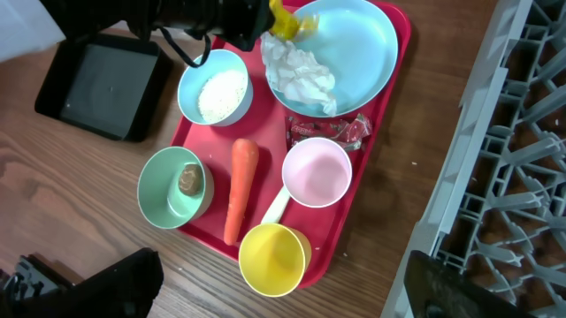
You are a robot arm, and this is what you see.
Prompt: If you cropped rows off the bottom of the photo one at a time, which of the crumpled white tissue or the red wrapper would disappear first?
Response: the red wrapper

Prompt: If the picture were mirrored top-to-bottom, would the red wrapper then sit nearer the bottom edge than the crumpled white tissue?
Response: no

